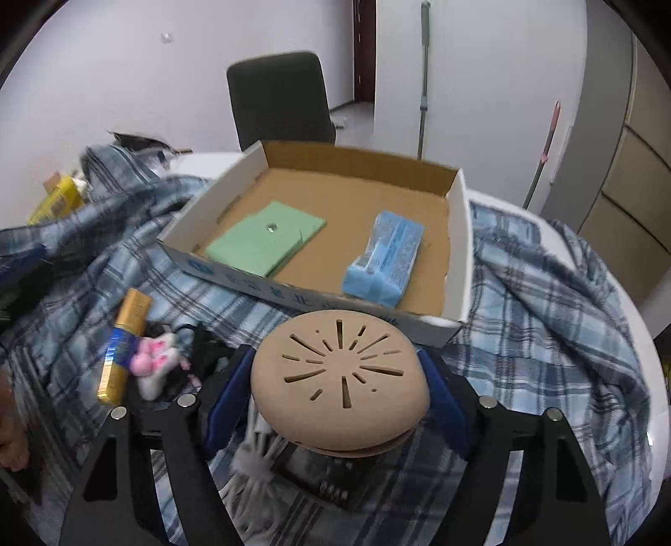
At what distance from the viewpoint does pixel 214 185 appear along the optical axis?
23.0 cm

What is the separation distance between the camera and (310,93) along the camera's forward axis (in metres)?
0.78

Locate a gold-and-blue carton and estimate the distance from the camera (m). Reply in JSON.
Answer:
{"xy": [124, 340], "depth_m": 0.122}

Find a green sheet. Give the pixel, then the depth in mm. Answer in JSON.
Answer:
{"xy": [264, 237], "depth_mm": 221}

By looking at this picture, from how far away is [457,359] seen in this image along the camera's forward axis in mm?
155

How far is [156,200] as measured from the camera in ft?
0.78

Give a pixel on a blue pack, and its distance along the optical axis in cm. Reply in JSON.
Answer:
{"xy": [388, 256], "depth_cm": 17.6}

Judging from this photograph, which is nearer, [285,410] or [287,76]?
[285,410]

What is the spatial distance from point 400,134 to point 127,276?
1.27 meters

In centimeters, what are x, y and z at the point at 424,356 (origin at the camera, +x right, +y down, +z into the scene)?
(3.9, 3.3, 10.4)

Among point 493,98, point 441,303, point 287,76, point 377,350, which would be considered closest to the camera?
point 377,350

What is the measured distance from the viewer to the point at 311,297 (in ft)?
0.52

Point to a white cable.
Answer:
(256, 458)

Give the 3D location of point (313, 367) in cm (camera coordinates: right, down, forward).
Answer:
(-0.9, 3.7, 10.5)

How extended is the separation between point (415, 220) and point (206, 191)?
0.21 metres

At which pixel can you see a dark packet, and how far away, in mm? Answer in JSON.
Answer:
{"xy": [336, 479], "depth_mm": 99}

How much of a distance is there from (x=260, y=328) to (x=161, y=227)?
0.17 m

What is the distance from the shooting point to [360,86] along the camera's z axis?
3050 mm

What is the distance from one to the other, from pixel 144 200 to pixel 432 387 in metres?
0.32

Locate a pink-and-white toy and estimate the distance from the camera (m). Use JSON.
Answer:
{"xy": [155, 361], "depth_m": 0.131}

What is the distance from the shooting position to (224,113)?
1.61 metres

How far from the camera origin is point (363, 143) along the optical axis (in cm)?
219.4

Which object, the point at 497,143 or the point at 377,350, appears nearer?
the point at 377,350
